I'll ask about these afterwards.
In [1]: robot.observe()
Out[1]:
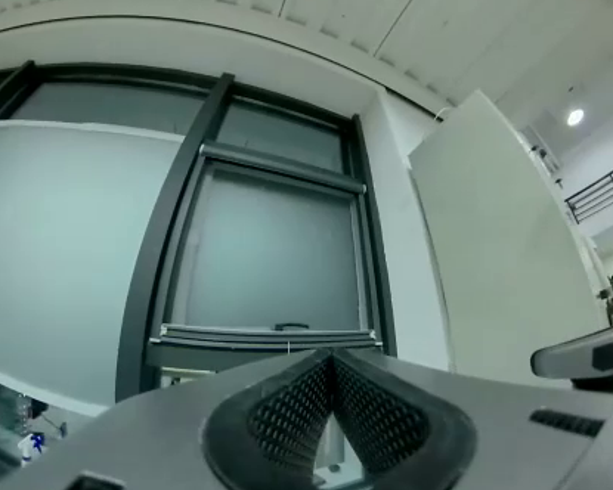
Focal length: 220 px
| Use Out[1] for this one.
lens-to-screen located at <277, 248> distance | 95.7 centimetres |
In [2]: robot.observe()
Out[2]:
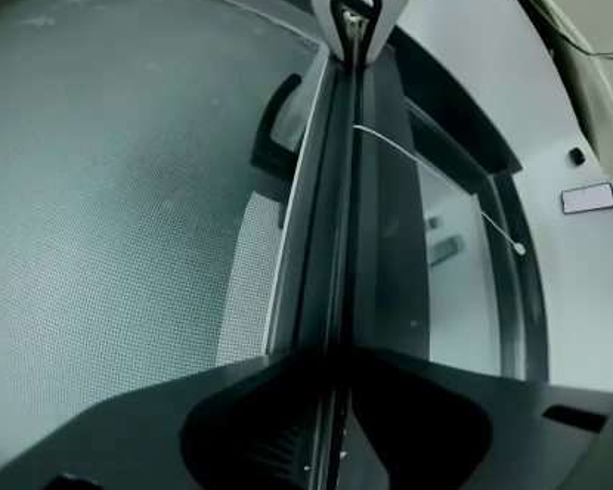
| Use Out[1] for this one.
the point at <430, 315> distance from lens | 67.1 centimetres |
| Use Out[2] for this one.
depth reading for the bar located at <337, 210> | 13.3 centimetres |
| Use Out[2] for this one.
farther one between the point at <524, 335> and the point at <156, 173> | the point at <524, 335> |
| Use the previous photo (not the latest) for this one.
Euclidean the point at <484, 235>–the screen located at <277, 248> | 77.0 centimetres |
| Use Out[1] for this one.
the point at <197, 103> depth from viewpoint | 118.7 centimetres |
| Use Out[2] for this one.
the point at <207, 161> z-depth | 19.1 centimetres |
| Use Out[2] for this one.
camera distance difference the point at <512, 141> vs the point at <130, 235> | 35.6 centimetres |
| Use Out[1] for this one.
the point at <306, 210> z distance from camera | 109.2 centimetres |
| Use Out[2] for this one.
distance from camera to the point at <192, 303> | 15.7 centimetres |
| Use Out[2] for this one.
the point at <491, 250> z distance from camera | 57.6 centimetres |
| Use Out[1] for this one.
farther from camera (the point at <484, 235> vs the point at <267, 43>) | the point at <267, 43> |
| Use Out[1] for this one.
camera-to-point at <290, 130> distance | 140.2 centimetres |
